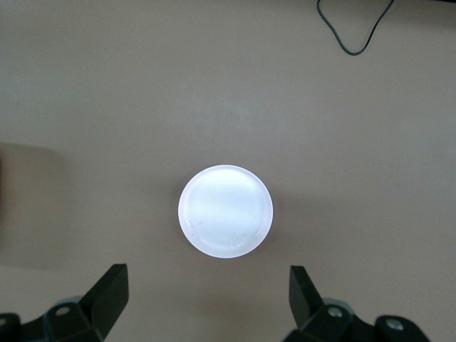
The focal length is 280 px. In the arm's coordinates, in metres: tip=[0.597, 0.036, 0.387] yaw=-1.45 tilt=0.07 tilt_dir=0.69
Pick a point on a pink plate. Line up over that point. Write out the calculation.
Pink plate: pixel (224, 211)
Going straight down, the gripper lands at: (230, 191)
Offset right in the picture ~ -0.011 m
Offset up in the picture ~ -0.040 m
Picture right, in the arm's axes = (cos(yaw), sin(yaw)) = (cos(-1.45), sin(-1.45)) = (0.121, -0.993)
Picture up, in the arm's axes = (-sin(yaw), cos(yaw)) = (0.993, 0.121)
Move = offset right * picture right + offset up * picture up = -0.011 * (0.121, -0.993) + (-0.040) * (0.993, 0.121) = (-0.041, 0.006) m
New position = tip + move = (0.597, 0.036) + (-0.041, 0.006) = (0.556, 0.042) m
Distance to move = sqrt((-0.041)**2 + 0.006**2) = 0.041 m
Already lined up (within 0.02 m)? 0.041 >= 0.02, so no
